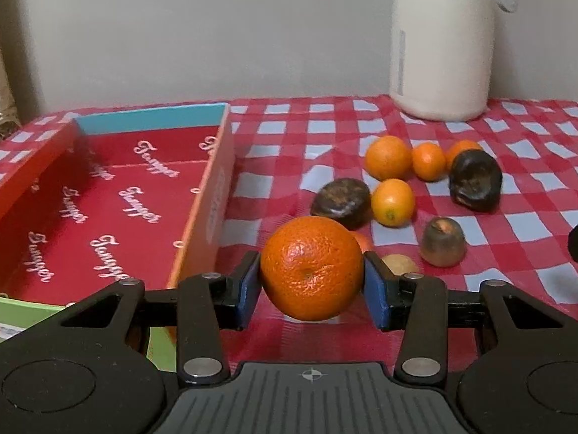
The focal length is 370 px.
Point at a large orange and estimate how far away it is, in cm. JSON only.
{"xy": [311, 274], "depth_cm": 12.5}
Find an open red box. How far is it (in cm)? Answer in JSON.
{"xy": [78, 214], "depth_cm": 27.0}
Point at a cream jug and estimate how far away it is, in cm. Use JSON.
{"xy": [445, 25], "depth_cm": 36.2}
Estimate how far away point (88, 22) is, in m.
0.496
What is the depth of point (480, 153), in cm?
26.4
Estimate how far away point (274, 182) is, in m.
0.316
